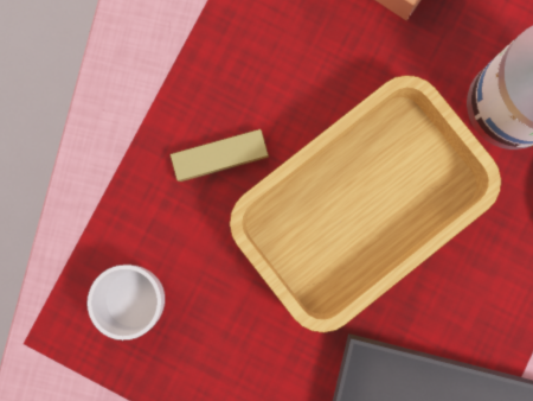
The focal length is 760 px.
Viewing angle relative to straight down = 4°
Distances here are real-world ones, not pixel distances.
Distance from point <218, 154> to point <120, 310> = 12.1 centimetres
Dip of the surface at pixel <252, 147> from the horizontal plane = 0°
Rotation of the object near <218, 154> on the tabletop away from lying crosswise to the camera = 16°
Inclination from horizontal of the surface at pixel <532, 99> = 57°
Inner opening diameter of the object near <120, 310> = 4.1 centimetres
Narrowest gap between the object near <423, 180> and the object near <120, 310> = 5.6 centimetres
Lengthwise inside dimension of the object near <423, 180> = 14.3 centimetres
